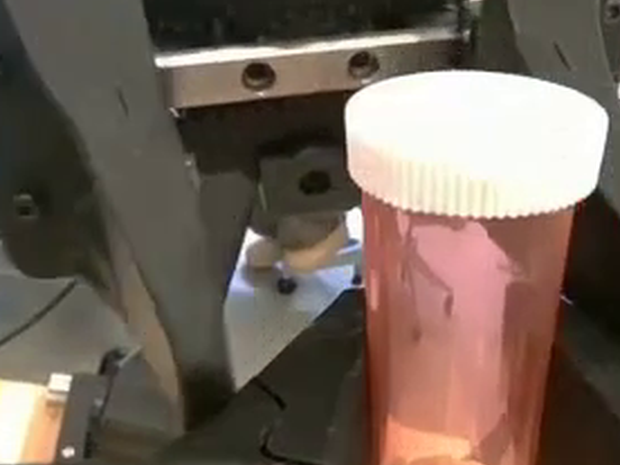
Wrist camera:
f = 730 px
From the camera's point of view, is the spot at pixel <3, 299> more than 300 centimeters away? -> Nope.
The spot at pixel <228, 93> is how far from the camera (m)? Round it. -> ~0.13 meters.
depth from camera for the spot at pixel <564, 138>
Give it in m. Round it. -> ~0.07 meters.
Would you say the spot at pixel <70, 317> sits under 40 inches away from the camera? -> Nope.
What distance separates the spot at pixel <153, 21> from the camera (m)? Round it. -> ~0.13 meters.
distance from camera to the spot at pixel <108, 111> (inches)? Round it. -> ~4 inches.
